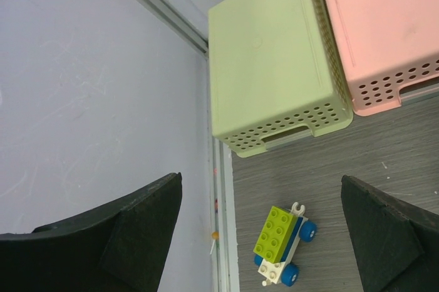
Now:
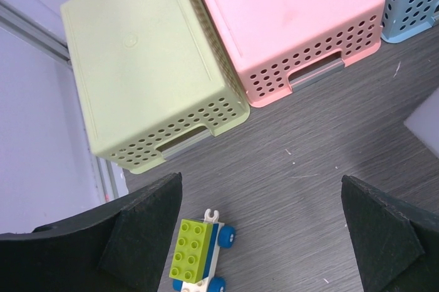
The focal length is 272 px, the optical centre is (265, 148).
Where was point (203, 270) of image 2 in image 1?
[282, 254]
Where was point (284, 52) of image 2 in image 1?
[399, 65]
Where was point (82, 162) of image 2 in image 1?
[202, 138]
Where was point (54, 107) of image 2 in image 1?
[190, 91]
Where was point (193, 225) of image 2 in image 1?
[281, 213]
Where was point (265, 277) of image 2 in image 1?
[336, 279]
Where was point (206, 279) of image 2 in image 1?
[283, 263]
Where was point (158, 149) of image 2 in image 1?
[262, 140]
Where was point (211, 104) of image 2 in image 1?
[316, 107]
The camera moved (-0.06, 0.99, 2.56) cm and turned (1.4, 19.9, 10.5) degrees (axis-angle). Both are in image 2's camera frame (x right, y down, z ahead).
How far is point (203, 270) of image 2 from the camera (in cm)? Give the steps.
Same point in image 1: (282, 254)
Lens distortion: small
Corrected for the turn = (282, 254) rotated by (-1.4, -19.9, -10.5) degrees = (207, 269)
Disparity in x = 207 − 203 = 4 px, too small to triangulate
Depth by eye ≈ 30.6 cm
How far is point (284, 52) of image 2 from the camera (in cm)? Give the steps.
Same point in image 1: (399, 65)
Lens distortion: small
Corrected for the turn = (399, 65) rotated by (-1.4, -19.9, -10.5) degrees = (281, 67)
Disparity in y = 67 − 52 = 15 px
Pixels from centre = 67 − 148 = -81 px
Depth = (focal length × move down − pixels from centre × move ahead) ÷ disparity = (272 × 0.99 − (-81) × 2.56) ÷ 15 = (269.28 − (-207.36)) ÷ 15 = 476.64 ÷ 15 = 31.8 cm
